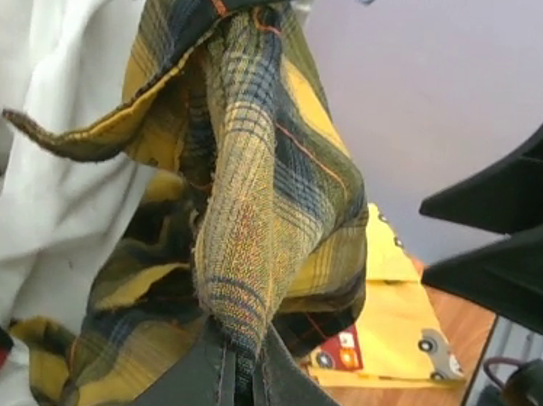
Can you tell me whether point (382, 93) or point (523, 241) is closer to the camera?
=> Point (523, 241).
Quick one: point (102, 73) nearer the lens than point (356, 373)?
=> Yes.
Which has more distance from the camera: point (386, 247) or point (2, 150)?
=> Point (386, 247).
